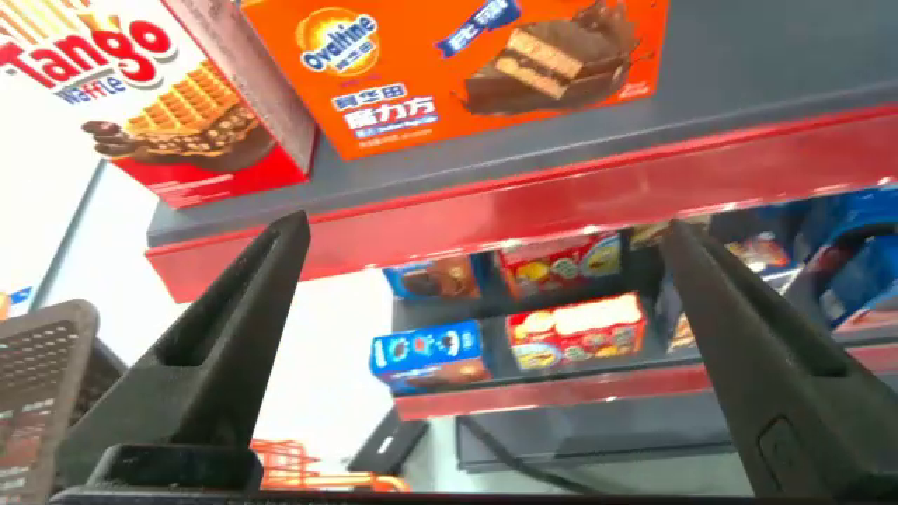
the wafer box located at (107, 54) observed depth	18.2 cm
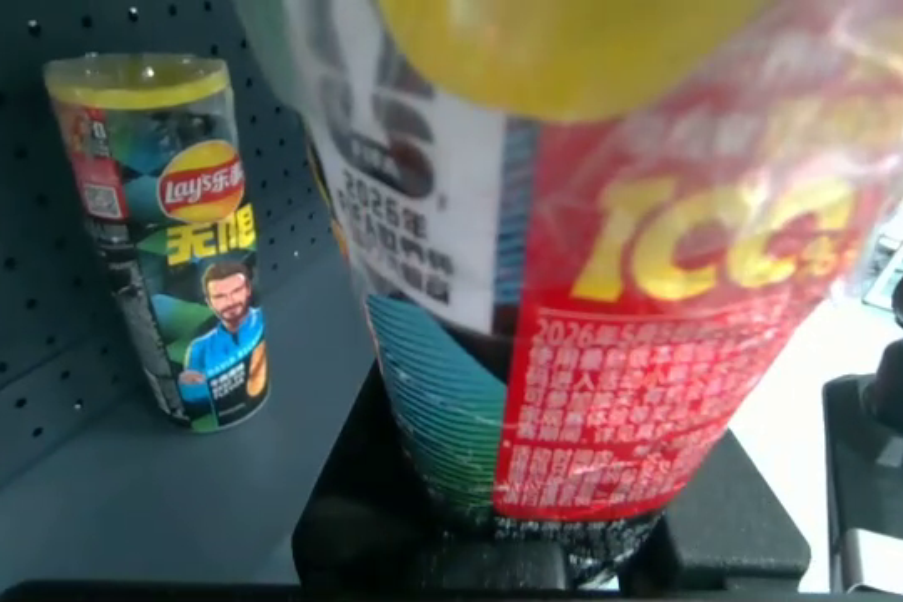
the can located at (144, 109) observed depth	22.6 cm
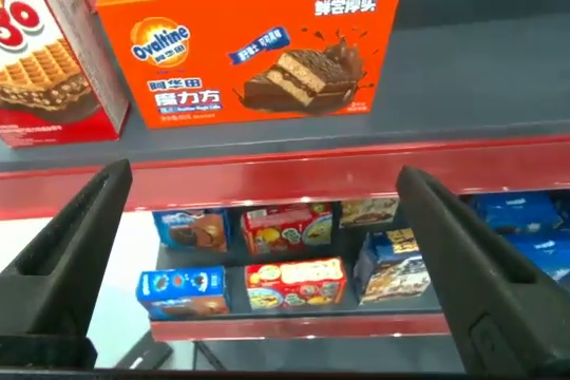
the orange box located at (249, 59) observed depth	21.4 cm
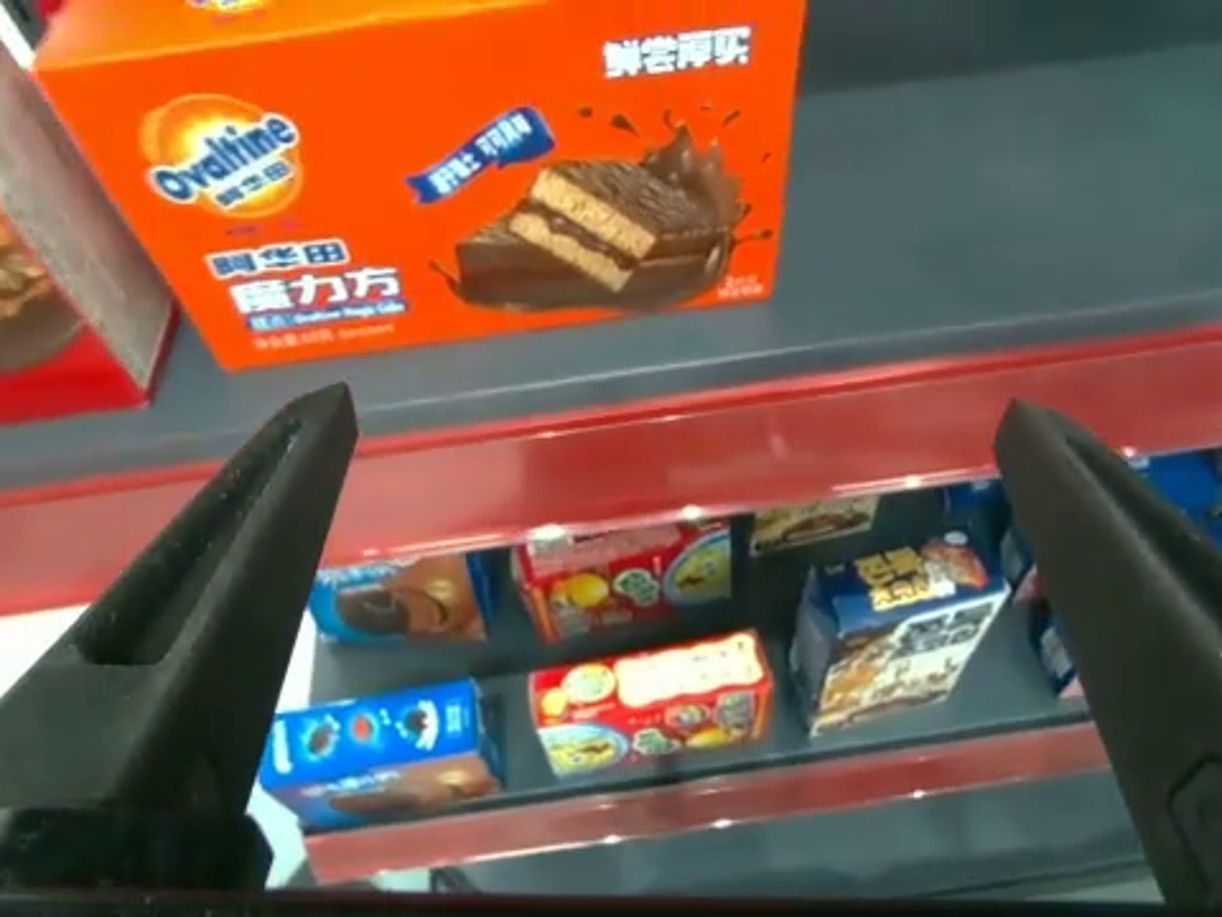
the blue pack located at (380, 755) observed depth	49.6 cm
